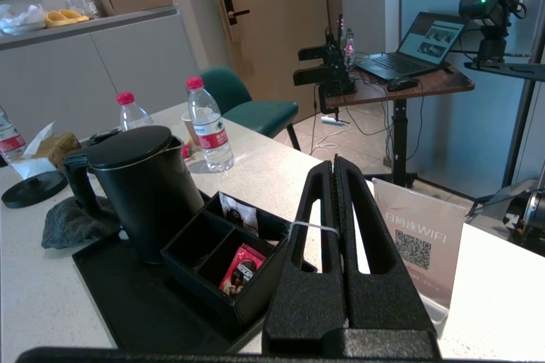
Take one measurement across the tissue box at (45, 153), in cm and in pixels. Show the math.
Real size ≈ 8.2 cm
Endpoints: (39, 144), (56, 169)
Size in the image = sqrt((56 - 39)^2 + (169 - 144)^2) = 30 px
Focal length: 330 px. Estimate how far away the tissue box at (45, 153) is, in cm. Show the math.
Distance = focal length * real size / size in the image = 330 * 8.2 / 30 = 90.2 cm
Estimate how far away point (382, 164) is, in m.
2.132
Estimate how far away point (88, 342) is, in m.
0.432
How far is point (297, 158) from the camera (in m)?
0.749
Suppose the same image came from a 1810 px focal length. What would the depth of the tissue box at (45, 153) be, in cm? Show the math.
Distance = focal length * real size / size in the image = 1810 * 8.2 / 30 = 494.7 cm
